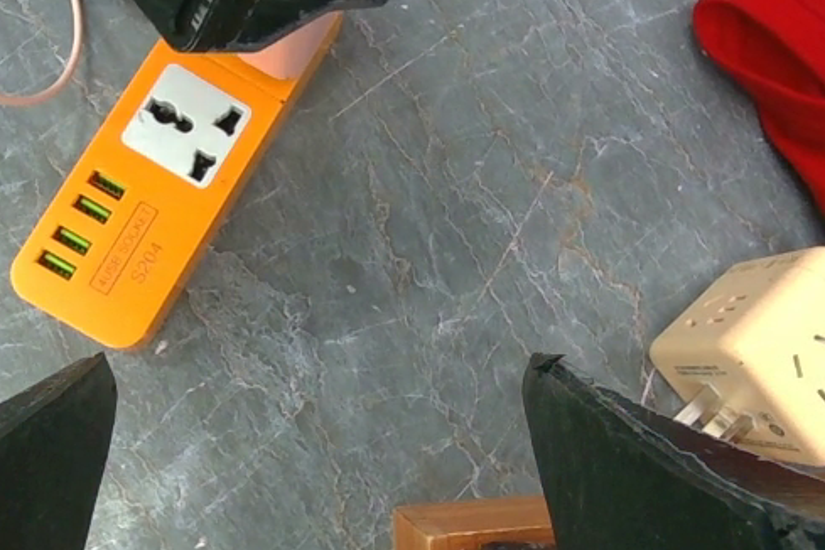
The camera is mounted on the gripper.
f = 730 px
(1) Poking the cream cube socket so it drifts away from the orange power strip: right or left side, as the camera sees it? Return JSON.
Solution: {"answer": "left"}
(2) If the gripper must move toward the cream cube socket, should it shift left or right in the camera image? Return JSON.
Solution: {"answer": "right"}
